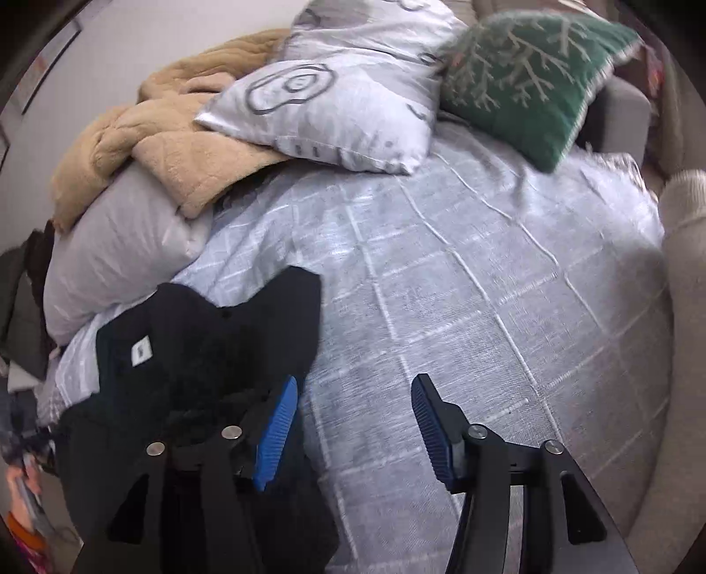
Does the camera see point (419, 460) from a shorter distance than point (438, 421)? (yes/no) Answer: no
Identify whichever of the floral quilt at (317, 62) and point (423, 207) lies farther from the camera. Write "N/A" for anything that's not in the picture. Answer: N/A
Give a pixel on the bed cover, and its distance along the optical axis in inches. Write "N/A" for anything that's not in the picture. Answer: (486, 309), 7 in
